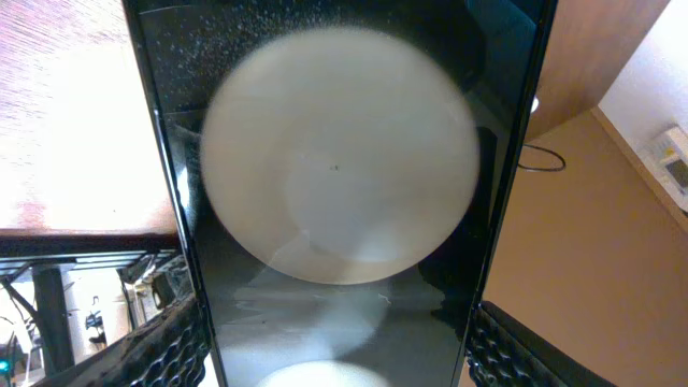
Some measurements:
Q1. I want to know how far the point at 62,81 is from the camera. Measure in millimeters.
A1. The depth is 216 mm.

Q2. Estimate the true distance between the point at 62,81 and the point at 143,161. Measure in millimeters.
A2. About 114 mm apart.

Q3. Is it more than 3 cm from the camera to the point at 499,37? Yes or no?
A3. yes

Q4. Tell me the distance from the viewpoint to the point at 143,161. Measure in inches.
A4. Depth: 12.7 in.

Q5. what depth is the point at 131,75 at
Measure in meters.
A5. Maybe 0.232 m.

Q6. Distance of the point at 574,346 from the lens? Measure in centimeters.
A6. Its depth is about 79.7 cm.

